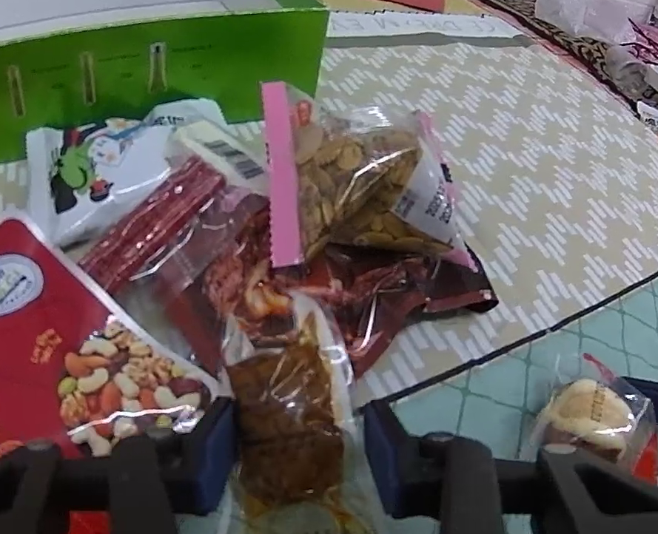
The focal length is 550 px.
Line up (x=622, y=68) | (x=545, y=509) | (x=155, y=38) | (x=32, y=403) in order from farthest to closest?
(x=622, y=68) → (x=155, y=38) → (x=32, y=403) → (x=545, y=509)

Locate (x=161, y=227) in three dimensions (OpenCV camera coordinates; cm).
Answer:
(-6.1, -1.5, 19.6)

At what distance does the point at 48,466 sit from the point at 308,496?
6.6cm

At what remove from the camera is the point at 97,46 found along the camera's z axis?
0.235 meters

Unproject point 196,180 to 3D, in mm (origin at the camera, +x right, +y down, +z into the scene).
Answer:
(-51, -34, 206)

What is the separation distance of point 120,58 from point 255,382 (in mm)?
193

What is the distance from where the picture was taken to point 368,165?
19.2cm

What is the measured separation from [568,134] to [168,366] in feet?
1.106

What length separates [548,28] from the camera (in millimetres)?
811

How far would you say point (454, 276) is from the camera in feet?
0.736

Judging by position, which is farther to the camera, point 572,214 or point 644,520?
point 572,214

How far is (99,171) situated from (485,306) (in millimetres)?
178

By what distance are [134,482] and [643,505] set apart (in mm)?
81

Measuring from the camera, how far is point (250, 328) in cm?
14.4

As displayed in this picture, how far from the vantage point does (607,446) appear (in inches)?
6.61

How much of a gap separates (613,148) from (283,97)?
29.1 centimetres

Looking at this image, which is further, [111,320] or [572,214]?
[572,214]

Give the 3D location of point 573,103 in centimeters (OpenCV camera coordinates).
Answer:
(20.7, -13.9, 42.2)

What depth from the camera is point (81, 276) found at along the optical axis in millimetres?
181

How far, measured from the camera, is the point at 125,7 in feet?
1.282

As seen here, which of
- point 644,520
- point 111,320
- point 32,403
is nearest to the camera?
point 644,520

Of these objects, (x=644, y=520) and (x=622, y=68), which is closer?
(x=644, y=520)

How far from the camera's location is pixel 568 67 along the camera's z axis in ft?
1.540
